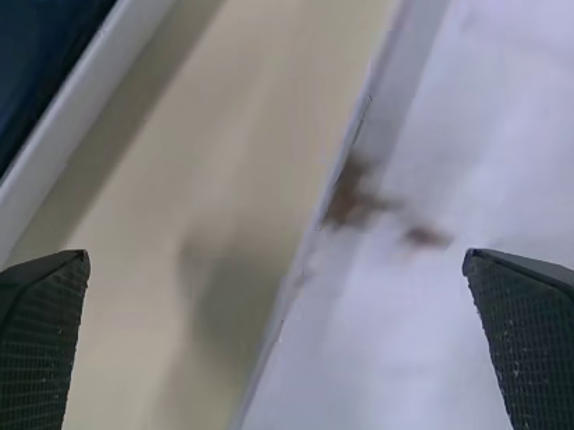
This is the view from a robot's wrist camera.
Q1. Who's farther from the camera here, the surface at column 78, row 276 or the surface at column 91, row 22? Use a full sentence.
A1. Between the surface at column 78, row 276 and the surface at column 91, row 22, the more distant from the lens is the surface at column 91, row 22.

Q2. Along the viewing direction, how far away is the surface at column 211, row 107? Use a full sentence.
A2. Looking through the camera, the surface at column 211, row 107 is about 13.9 cm away.

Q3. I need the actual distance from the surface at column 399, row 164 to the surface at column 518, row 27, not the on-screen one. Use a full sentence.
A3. The actual distance between the surface at column 399, row 164 and the surface at column 518, row 27 is close to 4.7 cm.

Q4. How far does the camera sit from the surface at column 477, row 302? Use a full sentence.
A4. From the viewpoint of this photo, the surface at column 477, row 302 is 10.4 cm away.

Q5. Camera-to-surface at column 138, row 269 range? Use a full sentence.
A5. Relative to the camera, the surface at column 138, row 269 sits at a depth of 13.3 cm.

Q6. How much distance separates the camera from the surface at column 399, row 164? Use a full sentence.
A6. From the lens, the surface at column 399, row 164 is about 13.9 cm away.

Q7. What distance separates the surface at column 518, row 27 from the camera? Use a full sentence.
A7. The surface at column 518, row 27 sits 14.5 cm from the camera.

